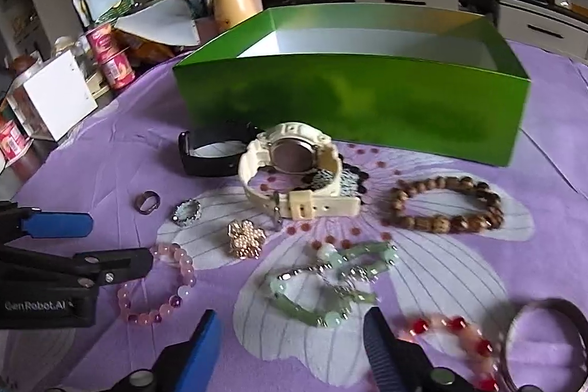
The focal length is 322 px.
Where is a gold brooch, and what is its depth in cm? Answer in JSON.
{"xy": [247, 237], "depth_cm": 18.2}
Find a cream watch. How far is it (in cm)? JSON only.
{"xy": [297, 176], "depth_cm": 22.7}
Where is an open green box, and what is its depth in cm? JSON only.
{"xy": [350, 102], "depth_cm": 21.2}
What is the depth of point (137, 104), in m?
0.384
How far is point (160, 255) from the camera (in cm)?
19.9
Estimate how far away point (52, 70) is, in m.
0.341
